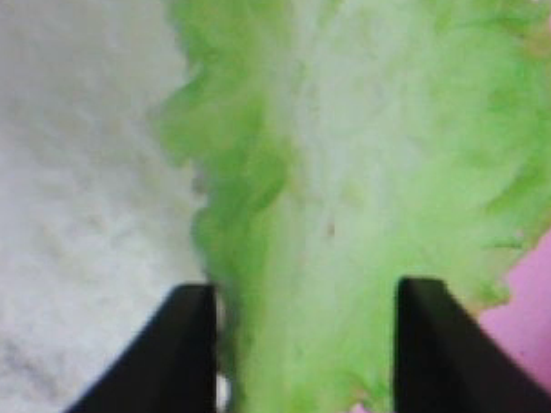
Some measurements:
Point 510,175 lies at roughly 16.9 centimeters from the camera.
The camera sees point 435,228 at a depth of 16.0 centimeters.
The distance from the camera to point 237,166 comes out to 13.0 centimeters.
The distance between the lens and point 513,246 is 17.3 centimeters.
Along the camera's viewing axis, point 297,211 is 13.6 centimeters out.
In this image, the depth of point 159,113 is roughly 15.2 centimeters.
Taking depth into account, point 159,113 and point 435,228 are 5.3 centimeters apart.
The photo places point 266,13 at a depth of 13.5 centimeters.
